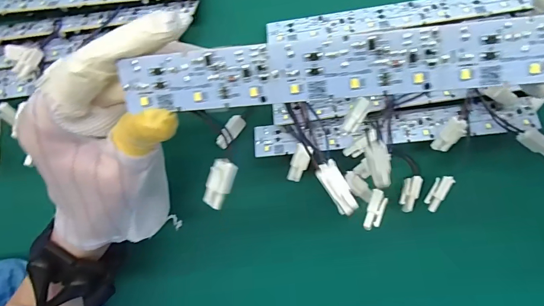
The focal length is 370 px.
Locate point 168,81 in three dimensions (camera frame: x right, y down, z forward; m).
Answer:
(-0.043, -0.030, 0.150)

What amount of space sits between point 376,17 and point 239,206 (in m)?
0.187

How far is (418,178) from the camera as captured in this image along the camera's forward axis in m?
0.259

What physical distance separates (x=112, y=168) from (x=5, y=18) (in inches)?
8.23

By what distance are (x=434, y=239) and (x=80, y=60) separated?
1.026 ft

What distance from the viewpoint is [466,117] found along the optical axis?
0.815 ft

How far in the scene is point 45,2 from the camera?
27.0 cm

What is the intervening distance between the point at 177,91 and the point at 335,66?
6.5 centimetres

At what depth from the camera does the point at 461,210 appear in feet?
1.074

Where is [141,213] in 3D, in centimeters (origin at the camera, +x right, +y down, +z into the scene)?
(-7.3, 3.3, 20.7)

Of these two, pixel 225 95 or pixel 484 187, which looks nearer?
pixel 225 95

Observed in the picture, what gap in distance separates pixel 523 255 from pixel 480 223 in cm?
3.8

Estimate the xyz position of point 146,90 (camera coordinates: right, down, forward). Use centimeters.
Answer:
(-5.2, -2.6, 15.2)

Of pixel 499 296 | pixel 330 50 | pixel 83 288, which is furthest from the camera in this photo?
pixel 499 296

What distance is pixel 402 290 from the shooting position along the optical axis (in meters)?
0.330

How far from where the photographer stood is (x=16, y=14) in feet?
0.920

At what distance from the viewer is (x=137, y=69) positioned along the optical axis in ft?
0.488

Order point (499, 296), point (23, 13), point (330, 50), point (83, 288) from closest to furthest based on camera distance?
point (330, 50) < point (83, 288) < point (23, 13) < point (499, 296)

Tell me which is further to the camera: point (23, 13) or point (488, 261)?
point (488, 261)

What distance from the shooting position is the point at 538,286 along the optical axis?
29.4 centimetres

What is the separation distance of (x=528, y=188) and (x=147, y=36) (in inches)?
12.44

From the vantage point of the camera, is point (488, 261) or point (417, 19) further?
point (488, 261)

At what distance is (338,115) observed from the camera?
0.256 metres
